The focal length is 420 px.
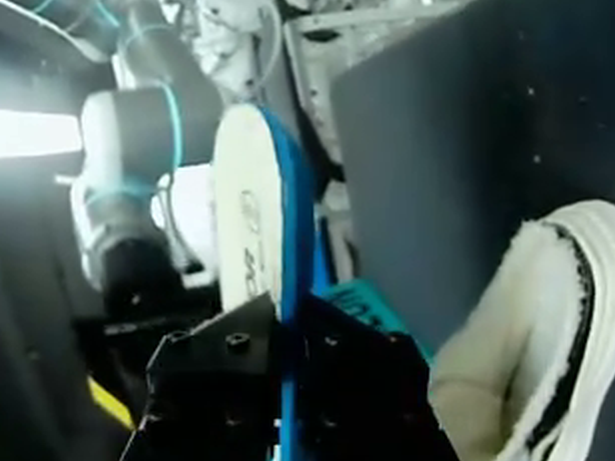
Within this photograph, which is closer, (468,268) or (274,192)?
(274,192)

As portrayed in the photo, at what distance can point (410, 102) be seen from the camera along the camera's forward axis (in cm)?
41.6

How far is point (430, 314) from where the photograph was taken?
19.67 inches

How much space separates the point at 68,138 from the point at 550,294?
138.39 inches

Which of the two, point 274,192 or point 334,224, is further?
point 334,224

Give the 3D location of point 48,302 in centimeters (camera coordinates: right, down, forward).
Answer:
(-228.7, 75.4, 327.2)

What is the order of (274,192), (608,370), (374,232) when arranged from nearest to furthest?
(274,192)
(608,370)
(374,232)

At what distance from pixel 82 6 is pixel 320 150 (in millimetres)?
932

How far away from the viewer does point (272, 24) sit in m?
1.349

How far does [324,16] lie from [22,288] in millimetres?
3174

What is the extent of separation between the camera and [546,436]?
0.184m

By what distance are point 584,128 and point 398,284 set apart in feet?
1.442

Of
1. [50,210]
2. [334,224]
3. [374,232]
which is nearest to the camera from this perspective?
[374,232]

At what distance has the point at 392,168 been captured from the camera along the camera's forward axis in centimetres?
52.4

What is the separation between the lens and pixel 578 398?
7.29 inches

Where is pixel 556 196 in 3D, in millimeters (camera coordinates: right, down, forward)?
(151, -14, 226)

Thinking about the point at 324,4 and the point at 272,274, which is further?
the point at 324,4

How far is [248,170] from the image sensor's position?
0.125 meters

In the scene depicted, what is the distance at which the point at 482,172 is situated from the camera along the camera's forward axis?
0.309 meters

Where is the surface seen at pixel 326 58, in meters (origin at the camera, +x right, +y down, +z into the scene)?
(0.068, -0.567, 1.321)

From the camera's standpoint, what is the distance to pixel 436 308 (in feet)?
1.555

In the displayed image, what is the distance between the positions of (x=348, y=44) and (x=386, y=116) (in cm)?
98.3

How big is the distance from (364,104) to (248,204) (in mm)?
487
